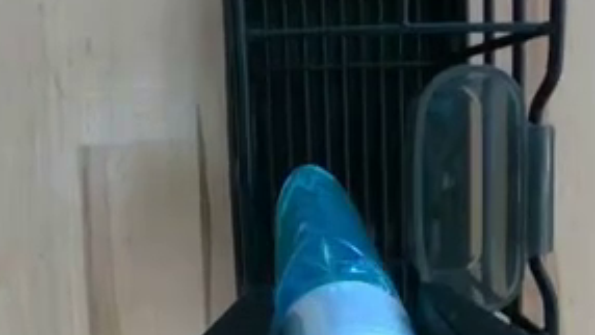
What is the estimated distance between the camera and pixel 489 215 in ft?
0.563

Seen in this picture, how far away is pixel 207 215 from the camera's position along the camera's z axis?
0.814 ft

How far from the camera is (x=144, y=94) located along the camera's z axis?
243 mm

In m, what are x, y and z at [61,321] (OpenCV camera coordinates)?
(-0.088, 0.057, 0.248)

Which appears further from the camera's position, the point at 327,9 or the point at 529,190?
the point at 327,9

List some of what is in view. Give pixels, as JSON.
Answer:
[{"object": "clear case", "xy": [467, 179]}]

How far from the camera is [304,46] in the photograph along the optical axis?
0.238 m

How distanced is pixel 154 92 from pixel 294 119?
51 mm

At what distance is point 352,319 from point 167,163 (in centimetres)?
16.7

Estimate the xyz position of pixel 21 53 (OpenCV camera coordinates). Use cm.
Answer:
(-9.7, -4.0, 24.0)

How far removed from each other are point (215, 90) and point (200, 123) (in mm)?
13

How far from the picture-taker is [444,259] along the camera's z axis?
17.5 cm

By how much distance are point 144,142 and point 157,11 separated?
1.83 inches

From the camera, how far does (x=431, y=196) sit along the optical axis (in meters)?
0.174

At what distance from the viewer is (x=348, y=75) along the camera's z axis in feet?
0.788

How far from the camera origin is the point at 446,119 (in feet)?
0.563
